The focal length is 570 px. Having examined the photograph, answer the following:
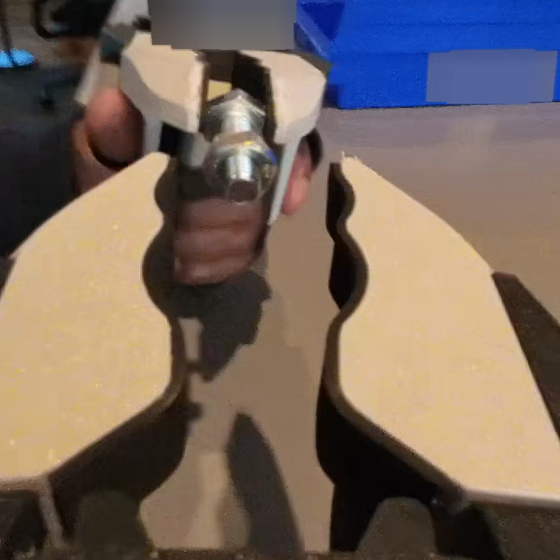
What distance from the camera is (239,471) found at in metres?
0.231

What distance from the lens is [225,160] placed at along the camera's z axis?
0.137 metres

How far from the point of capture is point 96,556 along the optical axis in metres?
0.056

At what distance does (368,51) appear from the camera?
45.5 centimetres

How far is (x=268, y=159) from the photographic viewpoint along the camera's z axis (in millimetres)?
139

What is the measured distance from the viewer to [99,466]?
6.8 centimetres

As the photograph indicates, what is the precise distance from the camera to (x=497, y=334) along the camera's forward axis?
0.087 metres
